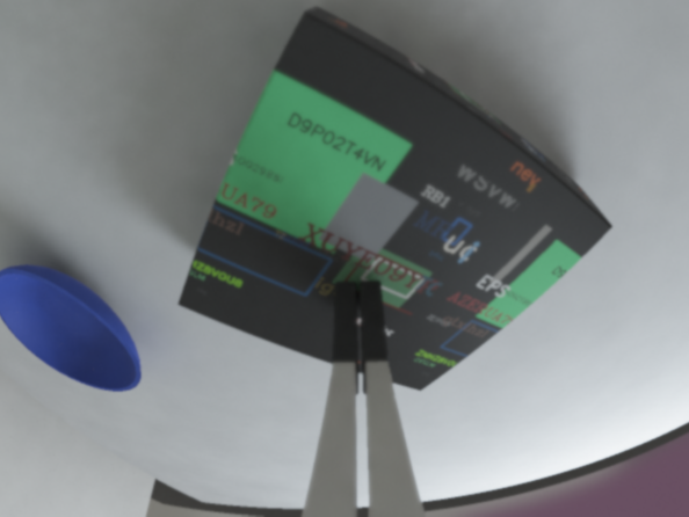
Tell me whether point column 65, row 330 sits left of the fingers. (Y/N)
Y
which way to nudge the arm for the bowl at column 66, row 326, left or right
I'd say left.
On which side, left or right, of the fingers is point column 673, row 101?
Right for point column 673, row 101.
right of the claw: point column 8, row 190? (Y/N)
N
